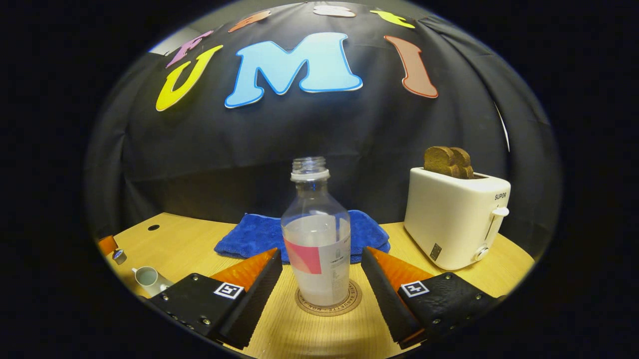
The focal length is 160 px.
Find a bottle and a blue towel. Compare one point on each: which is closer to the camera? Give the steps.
Bottle: at (316, 218), depth ≈ 10.6 cm
Blue towel: at (253, 237), depth ≈ 29.3 cm
Depths: 10.6 < 29.3
Closer: bottle
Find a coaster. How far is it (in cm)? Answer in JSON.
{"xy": [353, 300], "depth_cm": 15.2}
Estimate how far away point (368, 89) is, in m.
0.317
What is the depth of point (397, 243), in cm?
28.8
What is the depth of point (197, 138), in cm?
33.2
